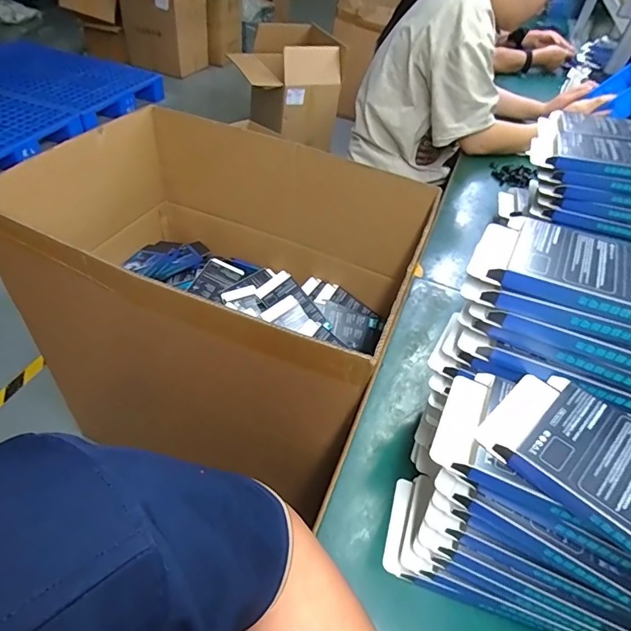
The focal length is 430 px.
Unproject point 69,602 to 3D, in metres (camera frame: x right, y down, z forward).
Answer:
(-0.071, 0.083, 0.118)

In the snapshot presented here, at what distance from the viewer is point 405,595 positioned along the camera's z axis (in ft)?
1.253

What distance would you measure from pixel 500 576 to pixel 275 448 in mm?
441

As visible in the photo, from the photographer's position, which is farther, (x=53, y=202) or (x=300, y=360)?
(x=53, y=202)

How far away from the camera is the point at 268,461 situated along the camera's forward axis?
0.744 meters

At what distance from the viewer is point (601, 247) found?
0.380 meters

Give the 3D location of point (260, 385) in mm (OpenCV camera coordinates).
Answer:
(-88, 111, 667)

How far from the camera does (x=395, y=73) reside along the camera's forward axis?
3.462 feet

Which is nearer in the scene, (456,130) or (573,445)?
(573,445)

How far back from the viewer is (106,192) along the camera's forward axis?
3.079 feet

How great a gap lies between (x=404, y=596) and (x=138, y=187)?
0.999 metres

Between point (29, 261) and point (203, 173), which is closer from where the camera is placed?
point (29, 261)

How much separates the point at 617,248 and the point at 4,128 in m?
2.513

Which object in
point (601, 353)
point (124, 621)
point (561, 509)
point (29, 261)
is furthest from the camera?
point (29, 261)

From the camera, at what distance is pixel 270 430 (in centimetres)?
71.4

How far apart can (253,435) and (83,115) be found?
2.207m

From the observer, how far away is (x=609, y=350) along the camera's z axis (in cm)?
34.3

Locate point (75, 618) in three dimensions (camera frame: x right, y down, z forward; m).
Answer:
(-0.069, 0.088, 0.118)

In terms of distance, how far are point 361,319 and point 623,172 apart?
601 millimetres

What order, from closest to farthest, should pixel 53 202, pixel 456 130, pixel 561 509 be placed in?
pixel 561 509, pixel 53 202, pixel 456 130

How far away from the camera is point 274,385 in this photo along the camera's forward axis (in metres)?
0.655

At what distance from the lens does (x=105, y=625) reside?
0.123 meters

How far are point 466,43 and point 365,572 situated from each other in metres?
0.997
